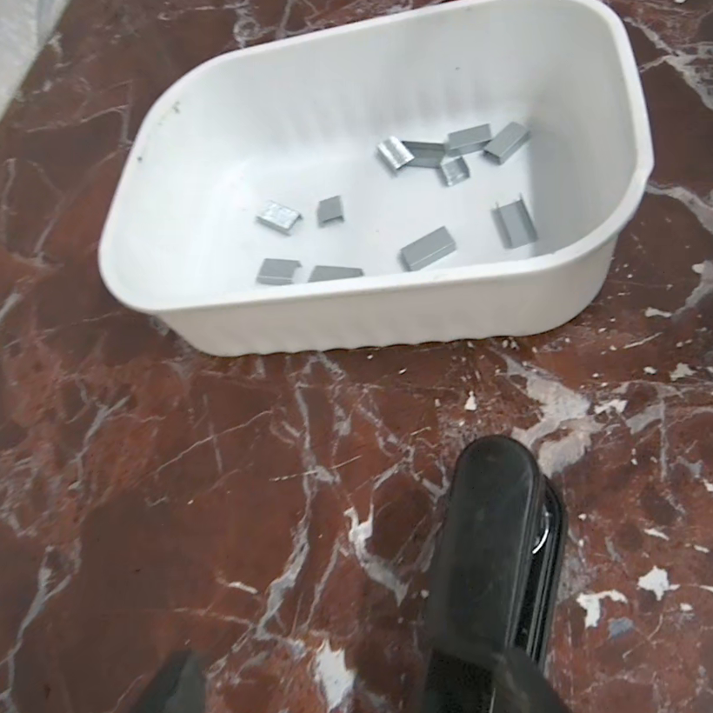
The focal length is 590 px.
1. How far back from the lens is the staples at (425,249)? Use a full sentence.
The z-distance from the camera to the staples at (425,249) is 11.8 inches.
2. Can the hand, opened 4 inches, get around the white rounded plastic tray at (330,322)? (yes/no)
no
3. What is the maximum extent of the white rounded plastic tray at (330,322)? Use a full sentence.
The true length of the white rounded plastic tray at (330,322), not its pixel size, is 9.7 inches.
